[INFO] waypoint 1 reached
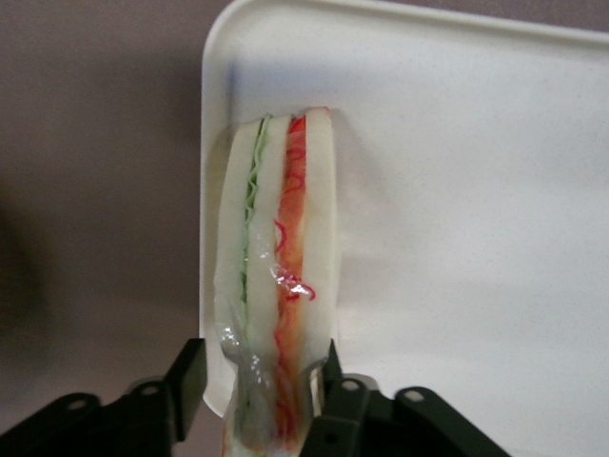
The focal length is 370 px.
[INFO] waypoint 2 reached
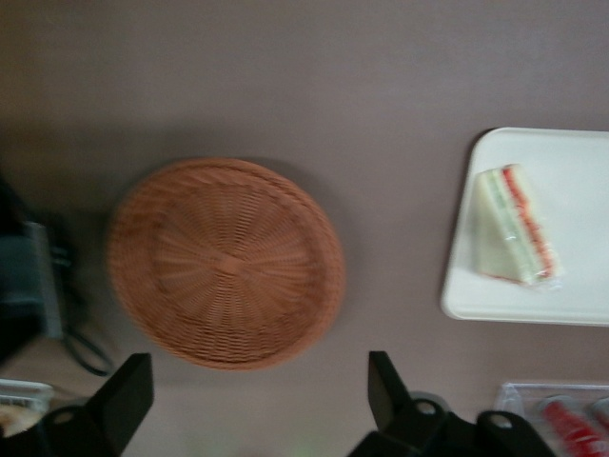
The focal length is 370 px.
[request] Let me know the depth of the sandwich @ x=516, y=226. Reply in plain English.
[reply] 0.426 m, roughly.
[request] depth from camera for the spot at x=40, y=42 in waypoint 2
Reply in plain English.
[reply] That's 0.418 m.
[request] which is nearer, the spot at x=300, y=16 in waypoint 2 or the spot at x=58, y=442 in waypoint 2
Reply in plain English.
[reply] The closer one is the spot at x=58, y=442 in waypoint 2.
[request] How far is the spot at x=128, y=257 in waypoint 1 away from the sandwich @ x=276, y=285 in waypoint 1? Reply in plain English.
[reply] I get 0.138 m.
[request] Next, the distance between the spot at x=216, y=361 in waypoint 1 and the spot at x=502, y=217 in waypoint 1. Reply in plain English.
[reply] ~0.194 m
